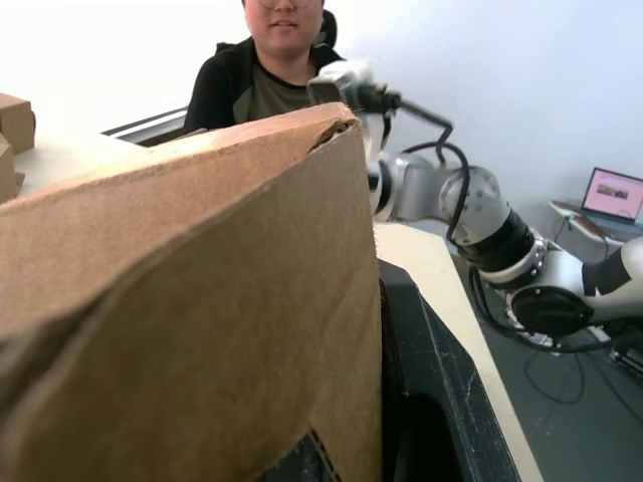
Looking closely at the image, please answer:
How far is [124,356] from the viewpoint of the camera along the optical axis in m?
0.042

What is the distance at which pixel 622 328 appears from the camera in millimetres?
337

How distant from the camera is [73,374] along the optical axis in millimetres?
40

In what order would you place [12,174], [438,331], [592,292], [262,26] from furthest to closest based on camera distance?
[262,26] > [12,174] > [592,292] > [438,331]

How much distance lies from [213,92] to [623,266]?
0.897m

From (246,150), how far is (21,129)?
2.388 ft

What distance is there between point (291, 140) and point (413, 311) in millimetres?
36

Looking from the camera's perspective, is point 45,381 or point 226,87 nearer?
point 45,381

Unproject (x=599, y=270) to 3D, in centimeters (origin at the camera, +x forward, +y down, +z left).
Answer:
(34.3, 2.6, -24.3)

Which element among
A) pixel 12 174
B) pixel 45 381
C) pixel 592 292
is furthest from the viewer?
pixel 12 174

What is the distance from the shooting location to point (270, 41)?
0.920 metres

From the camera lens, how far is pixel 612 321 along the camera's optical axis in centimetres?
34.0

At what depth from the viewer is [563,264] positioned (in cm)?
35.8

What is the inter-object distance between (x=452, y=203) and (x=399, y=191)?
49 mm

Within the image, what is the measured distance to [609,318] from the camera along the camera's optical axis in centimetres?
33.7

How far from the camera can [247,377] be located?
0.165 ft

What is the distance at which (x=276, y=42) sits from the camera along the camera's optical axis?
917mm

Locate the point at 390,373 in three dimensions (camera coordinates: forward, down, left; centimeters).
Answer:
(6.2, 2.1, -1.1)

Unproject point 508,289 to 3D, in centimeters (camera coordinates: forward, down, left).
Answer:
(37.3, 4.6, -17.7)

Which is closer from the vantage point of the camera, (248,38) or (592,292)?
(592,292)

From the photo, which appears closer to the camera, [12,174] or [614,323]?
[614,323]

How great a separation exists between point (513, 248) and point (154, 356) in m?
0.368
